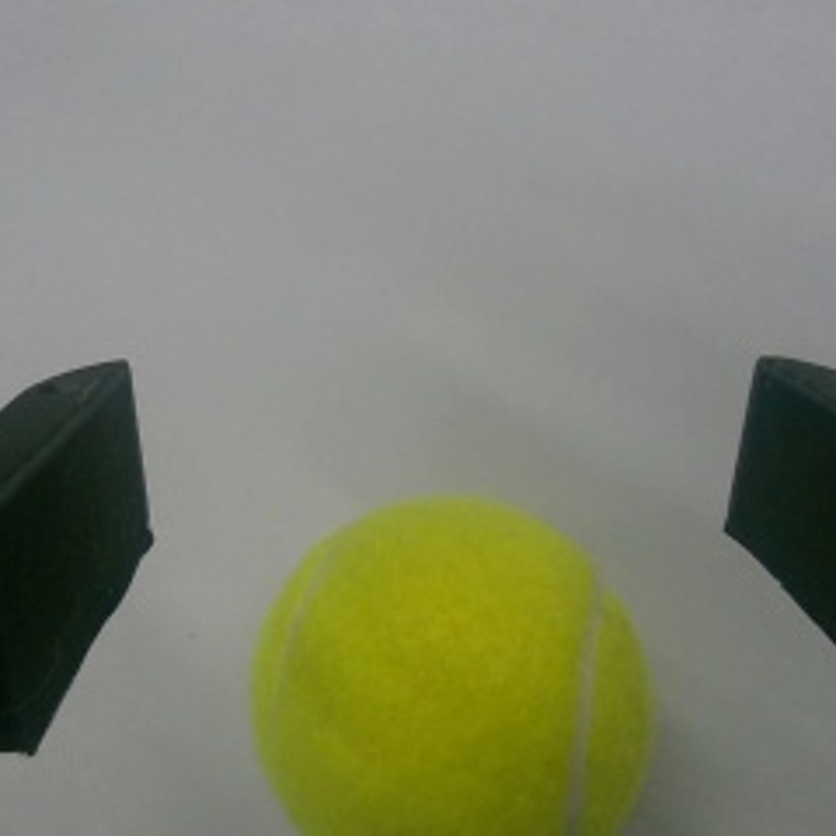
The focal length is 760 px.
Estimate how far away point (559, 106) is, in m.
0.232
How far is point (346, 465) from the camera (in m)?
0.192
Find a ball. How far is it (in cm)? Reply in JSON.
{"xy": [451, 674], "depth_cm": 10.7}
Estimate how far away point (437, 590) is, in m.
0.113
